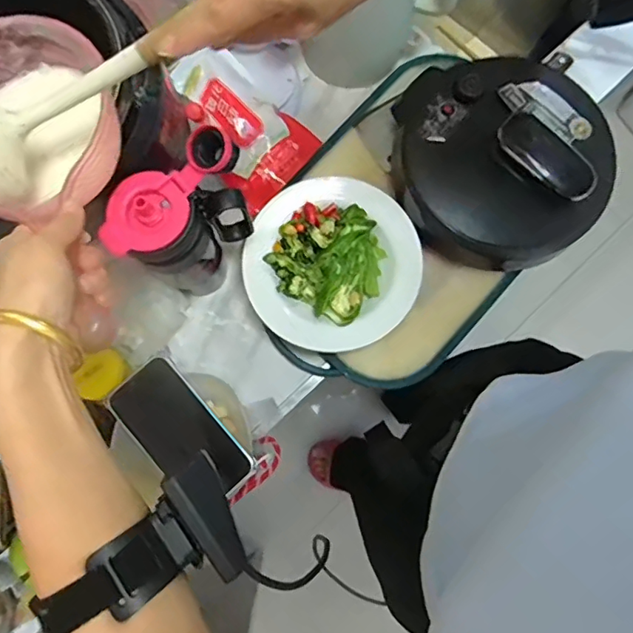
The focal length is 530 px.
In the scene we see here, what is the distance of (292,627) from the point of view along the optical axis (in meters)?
0.916

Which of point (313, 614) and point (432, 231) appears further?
point (313, 614)

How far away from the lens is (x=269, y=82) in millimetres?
705

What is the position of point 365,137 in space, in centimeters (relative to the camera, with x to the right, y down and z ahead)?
(6.5, -24.1, 70.7)

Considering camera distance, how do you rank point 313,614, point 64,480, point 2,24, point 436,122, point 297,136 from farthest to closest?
point 313,614, point 297,136, point 436,122, point 2,24, point 64,480

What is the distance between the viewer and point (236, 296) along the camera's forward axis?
70.3 centimetres

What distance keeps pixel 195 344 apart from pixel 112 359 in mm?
127

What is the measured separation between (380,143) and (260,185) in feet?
0.555

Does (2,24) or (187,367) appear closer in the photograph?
(2,24)

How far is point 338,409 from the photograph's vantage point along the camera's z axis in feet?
4.443

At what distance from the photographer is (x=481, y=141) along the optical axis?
616 mm

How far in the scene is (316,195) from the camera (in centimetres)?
66.1

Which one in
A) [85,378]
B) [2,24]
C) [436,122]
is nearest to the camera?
[2,24]

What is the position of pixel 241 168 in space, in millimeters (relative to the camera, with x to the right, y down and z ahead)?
(-98, -192, 679)

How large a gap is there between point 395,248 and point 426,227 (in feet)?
0.147

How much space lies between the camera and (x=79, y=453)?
0.292 m

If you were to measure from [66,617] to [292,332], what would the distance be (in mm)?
408

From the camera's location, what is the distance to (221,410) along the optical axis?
26.07 inches

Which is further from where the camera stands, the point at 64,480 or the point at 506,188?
the point at 506,188

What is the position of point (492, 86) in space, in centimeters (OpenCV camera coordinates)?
(20.6, -27.1, 62.3)

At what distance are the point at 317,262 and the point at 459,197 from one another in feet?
0.596

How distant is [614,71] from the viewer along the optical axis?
2.554ft

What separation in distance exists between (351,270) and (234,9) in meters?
0.393
